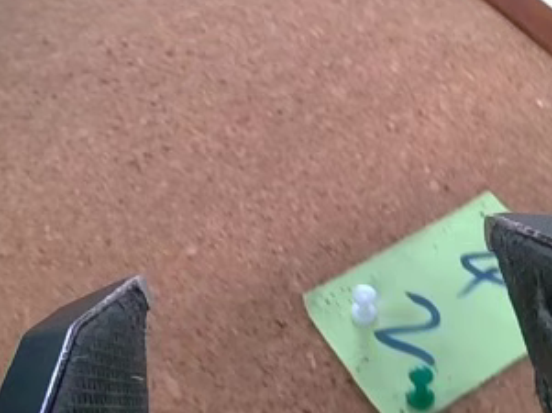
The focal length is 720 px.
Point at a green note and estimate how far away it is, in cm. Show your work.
Pixel: (444, 331)
Edges: (398, 245), (477, 386)
Size in the image = √((477 - 398)² + (386 - 245)²) = 162 px
Physical size ≈ 5.3 cm
Distance from the camera = focal length × physical size / size in the image = 720 × 5.3 / 162 = 23.6 cm
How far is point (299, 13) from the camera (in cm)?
31.3
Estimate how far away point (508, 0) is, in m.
0.31
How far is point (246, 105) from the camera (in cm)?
28.0
